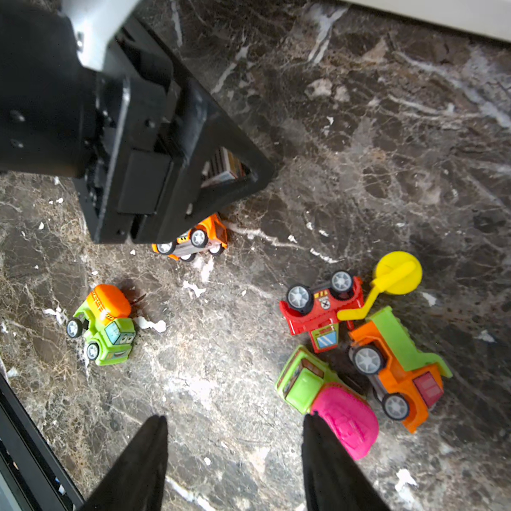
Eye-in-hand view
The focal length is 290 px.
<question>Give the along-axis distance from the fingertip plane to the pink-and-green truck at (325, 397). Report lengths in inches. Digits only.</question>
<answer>1.4</answer>
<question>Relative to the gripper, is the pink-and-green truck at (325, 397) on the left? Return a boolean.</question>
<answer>false</answer>
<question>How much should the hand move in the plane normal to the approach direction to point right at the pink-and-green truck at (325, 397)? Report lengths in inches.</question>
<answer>1.8 right, 1.2 down</answer>
